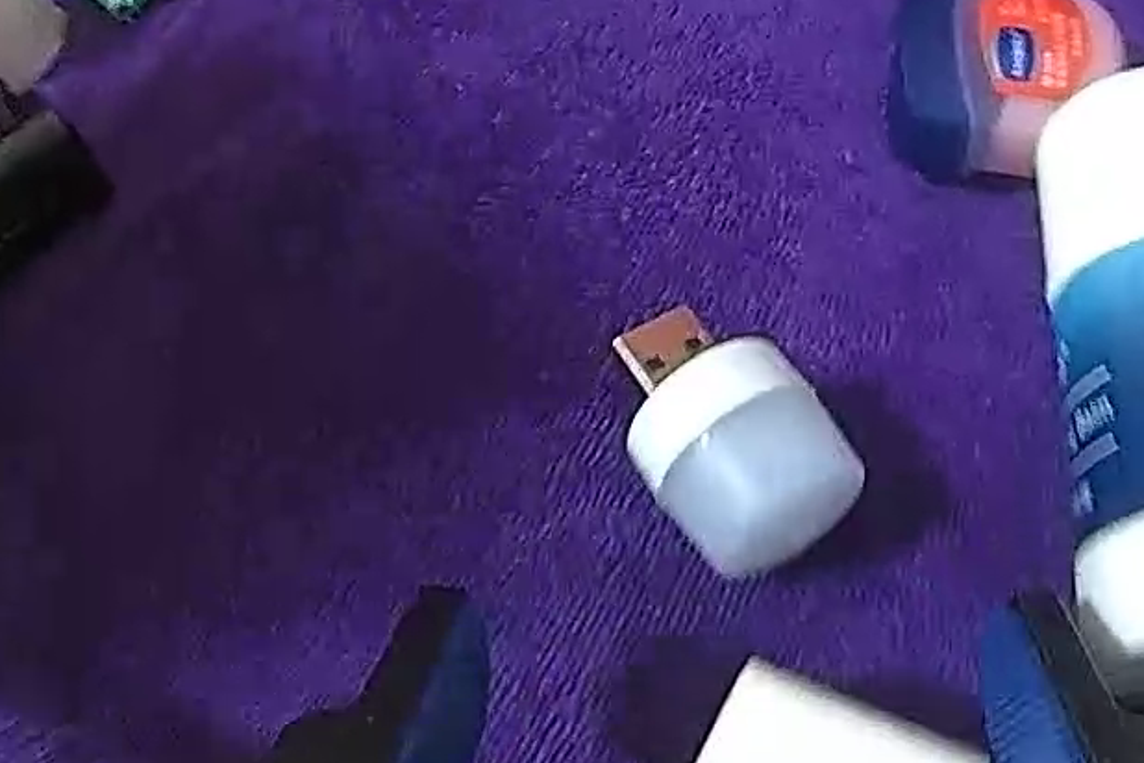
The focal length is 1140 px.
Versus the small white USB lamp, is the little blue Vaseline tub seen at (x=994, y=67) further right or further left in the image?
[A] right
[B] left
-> [A] right
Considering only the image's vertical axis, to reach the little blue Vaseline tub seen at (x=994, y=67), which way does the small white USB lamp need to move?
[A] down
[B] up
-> [B] up
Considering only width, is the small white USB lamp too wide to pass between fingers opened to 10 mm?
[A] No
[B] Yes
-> [B] Yes
